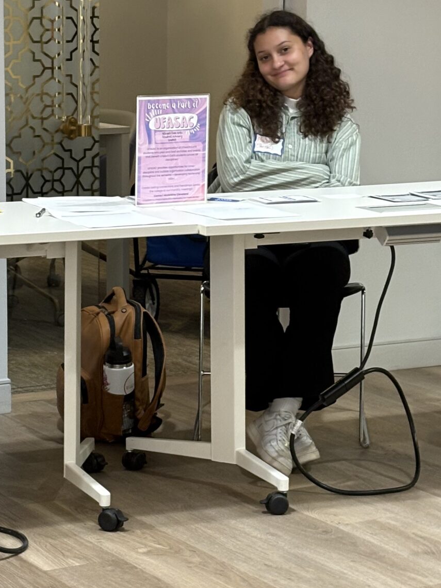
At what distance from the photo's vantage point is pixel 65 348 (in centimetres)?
387

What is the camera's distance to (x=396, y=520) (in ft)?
12.6

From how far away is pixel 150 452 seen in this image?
433cm

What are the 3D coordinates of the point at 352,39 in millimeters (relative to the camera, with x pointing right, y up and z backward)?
(443, 859, -5147)

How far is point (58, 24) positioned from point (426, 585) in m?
2.35

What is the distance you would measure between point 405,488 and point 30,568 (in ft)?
3.68

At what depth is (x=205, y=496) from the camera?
3.99 metres

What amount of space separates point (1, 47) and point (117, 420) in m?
1.22

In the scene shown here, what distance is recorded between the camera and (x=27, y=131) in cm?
490

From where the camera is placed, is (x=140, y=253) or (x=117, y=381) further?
(x=140, y=253)

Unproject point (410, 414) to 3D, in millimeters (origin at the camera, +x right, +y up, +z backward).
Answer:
(568, -362, -4580)

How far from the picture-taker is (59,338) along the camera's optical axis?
17.6ft

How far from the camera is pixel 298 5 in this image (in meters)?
5.08

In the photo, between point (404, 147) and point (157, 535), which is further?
point (404, 147)

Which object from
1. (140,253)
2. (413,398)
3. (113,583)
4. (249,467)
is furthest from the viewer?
(140,253)

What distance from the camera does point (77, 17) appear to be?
4.93m

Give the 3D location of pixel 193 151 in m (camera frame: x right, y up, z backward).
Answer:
(-0.07, 0.37, -3.98)

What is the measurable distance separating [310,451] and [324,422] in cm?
47

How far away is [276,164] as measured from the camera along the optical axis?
14.5 ft

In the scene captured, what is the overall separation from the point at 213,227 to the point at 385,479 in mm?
950

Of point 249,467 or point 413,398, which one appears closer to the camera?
point 249,467

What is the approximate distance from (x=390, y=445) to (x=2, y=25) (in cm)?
172

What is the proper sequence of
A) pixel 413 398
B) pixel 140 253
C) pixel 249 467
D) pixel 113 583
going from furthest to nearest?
pixel 140 253
pixel 413 398
pixel 249 467
pixel 113 583
